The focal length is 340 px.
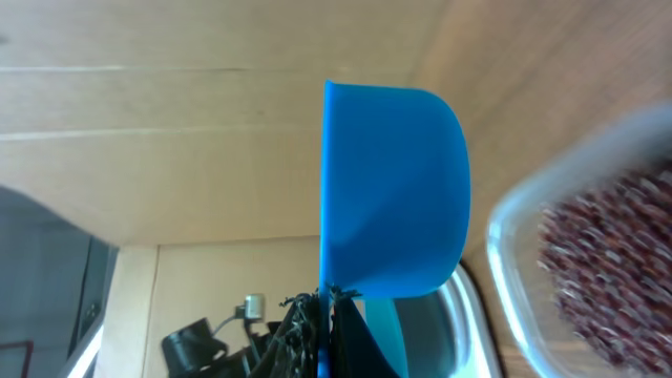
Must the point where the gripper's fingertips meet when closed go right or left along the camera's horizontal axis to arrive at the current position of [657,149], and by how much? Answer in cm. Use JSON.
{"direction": "right", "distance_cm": 13.7}

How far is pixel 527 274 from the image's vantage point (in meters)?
0.229

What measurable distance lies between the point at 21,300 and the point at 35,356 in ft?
1.588

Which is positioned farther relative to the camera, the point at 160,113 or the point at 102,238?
the point at 102,238

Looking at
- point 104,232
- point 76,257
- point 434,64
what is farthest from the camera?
point 76,257

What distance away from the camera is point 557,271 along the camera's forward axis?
0.683 ft

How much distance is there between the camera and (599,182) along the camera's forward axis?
0.171 m

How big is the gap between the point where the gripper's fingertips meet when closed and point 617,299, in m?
0.162

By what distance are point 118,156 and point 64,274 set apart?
311.2 centimetres

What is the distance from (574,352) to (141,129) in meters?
0.629

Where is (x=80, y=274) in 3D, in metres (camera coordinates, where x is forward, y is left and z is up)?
(2.957, 2.217, -0.766)

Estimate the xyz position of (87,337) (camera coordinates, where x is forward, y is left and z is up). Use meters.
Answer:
(2.646, 1.927, -1.181)

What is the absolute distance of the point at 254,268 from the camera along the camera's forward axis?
122.0 cm

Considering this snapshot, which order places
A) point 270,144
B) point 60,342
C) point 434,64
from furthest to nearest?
point 60,342
point 270,144
point 434,64

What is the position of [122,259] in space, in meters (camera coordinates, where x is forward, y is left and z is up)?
(1.166, 0.727, -0.251)

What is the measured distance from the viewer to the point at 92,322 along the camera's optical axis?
2.805m

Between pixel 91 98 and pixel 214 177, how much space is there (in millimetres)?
300

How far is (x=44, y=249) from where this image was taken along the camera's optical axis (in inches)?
118.46

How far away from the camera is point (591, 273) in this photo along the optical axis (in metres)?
0.182

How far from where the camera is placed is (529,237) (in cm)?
22.6

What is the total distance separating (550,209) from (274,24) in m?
0.355

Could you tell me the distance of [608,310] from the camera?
0.175m

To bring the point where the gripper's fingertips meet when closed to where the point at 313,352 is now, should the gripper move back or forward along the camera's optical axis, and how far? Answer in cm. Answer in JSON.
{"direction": "back", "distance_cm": 3.1}

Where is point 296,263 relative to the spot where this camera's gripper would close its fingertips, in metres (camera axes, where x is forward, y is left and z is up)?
(1.155, 0.134, -0.243)

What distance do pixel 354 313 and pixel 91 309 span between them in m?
3.581

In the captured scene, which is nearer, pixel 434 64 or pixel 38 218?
pixel 434 64
